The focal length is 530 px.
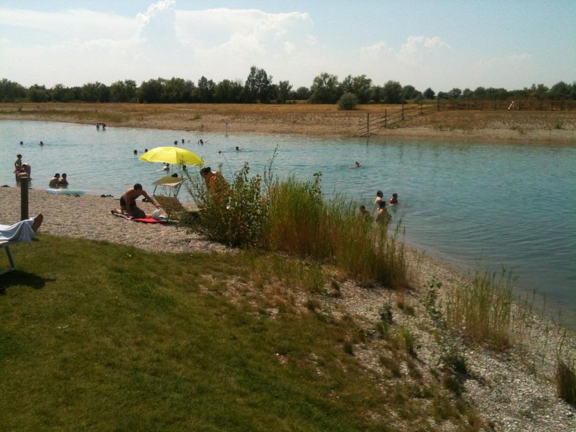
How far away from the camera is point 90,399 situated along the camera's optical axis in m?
4.73

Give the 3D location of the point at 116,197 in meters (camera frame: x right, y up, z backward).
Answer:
(-6.57, 0.71, -20.33)

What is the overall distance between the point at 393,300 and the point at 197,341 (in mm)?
4065

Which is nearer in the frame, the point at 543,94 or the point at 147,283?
the point at 147,283

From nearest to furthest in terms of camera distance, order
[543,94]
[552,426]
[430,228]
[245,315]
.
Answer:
[552,426], [245,315], [430,228], [543,94]

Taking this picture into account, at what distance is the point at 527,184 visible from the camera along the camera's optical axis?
83.7 feet

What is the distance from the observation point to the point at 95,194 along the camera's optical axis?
68.9 ft

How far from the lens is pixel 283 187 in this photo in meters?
11.4

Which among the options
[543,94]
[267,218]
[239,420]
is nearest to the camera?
[239,420]

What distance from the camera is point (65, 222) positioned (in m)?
11.4

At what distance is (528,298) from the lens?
34.1 ft

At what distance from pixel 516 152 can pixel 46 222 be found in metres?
33.8

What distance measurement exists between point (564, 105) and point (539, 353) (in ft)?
179

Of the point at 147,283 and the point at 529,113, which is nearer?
the point at 147,283

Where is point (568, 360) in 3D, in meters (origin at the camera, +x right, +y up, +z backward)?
(3.73, -1.91, -7.02)

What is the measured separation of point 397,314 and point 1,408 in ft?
19.1

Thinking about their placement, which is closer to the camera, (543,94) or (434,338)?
(434,338)

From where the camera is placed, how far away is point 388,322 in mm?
8062

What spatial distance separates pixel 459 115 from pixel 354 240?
45.0 metres

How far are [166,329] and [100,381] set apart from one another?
138 centimetres

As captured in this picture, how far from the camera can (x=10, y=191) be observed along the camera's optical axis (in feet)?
58.7

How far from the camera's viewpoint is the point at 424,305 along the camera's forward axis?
7897 millimetres

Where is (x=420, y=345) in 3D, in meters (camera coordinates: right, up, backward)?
(1.82, -1.79, -7.29)
